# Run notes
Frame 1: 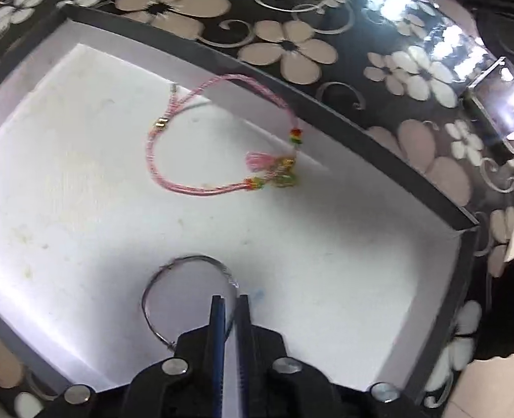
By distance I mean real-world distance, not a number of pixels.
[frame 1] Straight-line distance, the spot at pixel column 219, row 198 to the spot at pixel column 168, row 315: 6.5 cm.
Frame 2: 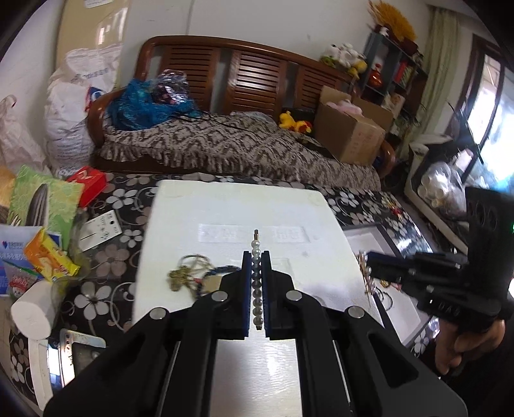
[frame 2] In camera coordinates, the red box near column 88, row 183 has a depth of 31.7 cm.
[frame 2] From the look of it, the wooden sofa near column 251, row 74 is 107.9 cm from the camera.
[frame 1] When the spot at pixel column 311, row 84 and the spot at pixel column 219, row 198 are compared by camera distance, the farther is the spot at pixel column 311, row 84.
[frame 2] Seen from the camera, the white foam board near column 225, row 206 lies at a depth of 28.1 cm.
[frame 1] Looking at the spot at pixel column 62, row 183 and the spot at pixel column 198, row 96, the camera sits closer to the spot at pixel column 62, row 183.
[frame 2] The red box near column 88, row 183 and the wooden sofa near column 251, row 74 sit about 118.6 cm from each other.
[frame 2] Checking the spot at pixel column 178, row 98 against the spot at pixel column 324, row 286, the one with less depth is the spot at pixel column 324, row 286.
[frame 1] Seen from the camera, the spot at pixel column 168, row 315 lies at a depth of 13.9 cm.
